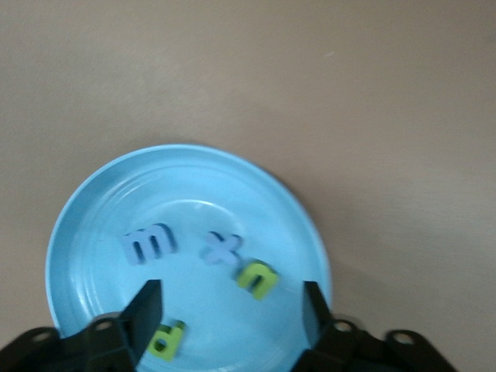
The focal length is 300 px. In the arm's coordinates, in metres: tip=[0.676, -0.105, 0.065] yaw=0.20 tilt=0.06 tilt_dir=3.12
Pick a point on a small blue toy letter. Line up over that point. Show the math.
Small blue toy letter: at (143, 244)
Where the gripper would land: (240, 267)
Offset right in the picture ≈ -0.071 m
Offset up in the picture ≈ 0.018 m
Picture right, in the arm's axes = (cos(yaw), sin(yaw)) = (cos(0.20), sin(0.20)) = (0.980, 0.199)
Picture up, in the arm's axes = (-sin(yaw), cos(yaw)) = (-0.199, 0.980)
Move = offset right × picture right + offset up × picture up = -0.071 × (0.980, 0.199) + 0.018 × (-0.199, 0.980) = (-0.073, 0.004) m
Goal = tip + move = (0.676, -0.105) + (-0.073, 0.004) = (0.603, -0.101) m
Distance to move = √((-0.073)² + 0.004²) = 0.073 m
Lined up to begin with (within 0.02 m)? 0.073 ≥ 0.02, so no
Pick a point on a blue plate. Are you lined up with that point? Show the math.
Blue plate: at (207, 213)
Where the gripper would land: (240, 267)
Offset right in the picture ≈ -0.024 m
Offset up in the picture ≈ 0.041 m
Picture right, in the arm's axes = (cos(yaw), sin(yaw)) = (cos(0.20), sin(0.20)) = (0.980, 0.199)
Picture up, in the arm's axes = (-sin(yaw), cos(yaw)) = (-0.199, 0.980)
Move = offset right × picture right + offset up × picture up = -0.024 × (0.980, 0.199) + 0.041 × (-0.199, 0.980) = (-0.032, 0.035) m
Goal = tip + move = (0.676, -0.105) + (-0.032, 0.035) = (0.644, -0.070) m
Distance to move = √((-0.032)² + 0.035²) = 0.047 m
Lined up (within 0.02 m)? 0.047 ≥ 0.02, so no
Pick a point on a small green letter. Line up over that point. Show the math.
Small green letter: at (257, 275)
Where the gripper would land: (240, 267)
Offset right in the picture ≈ 0.012 m
Offset up in the picture ≈ -0.007 m
Picture right, in the arm's axes = (cos(yaw), sin(yaw)) = (cos(0.20), sin(0.20)) = (0.980, 0.199)
Picture up, in the arm's axes = (-sin(yaw), cos(yaw)) = (-0.199, 0.980)
Move = offset right × picture right + offset up × picture up = 0.012 × (0.980, 0.199) + (-0.007) × (-0.199, 0.980) = (0.013, -0.004) m
Goal = tip + move = (0.676, -0.105) + (0.013, -0.004) = (0.689, -0.109) m
Distance to move = √(0.013² + (-0.004)²) = 0.014 m
Lined up to begin with (within 0.02 m)? 0.014 < 0.02, so yes
